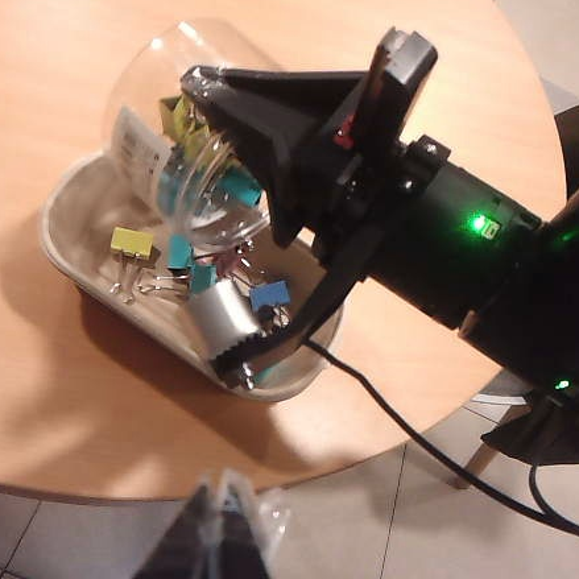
Query: Give the along-axis distance from the fingertip plane to the beige paper tray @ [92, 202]. In inches, please. Answer in JSON.
Result: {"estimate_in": 11.1}
Query: gripper axis vs the beige paper tray: inside 2 inches? Answer in JSON.
Result: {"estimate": false}
